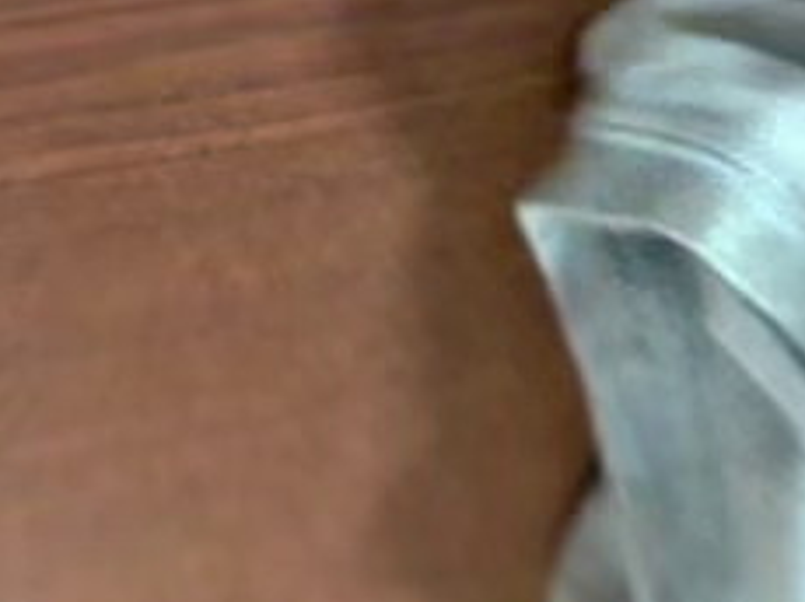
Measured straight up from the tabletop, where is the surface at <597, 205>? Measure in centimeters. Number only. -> 1.8
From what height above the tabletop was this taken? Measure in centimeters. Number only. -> 21.3
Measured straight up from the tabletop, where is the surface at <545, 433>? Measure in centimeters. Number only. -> 0.0
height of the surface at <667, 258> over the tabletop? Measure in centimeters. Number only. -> 1.9
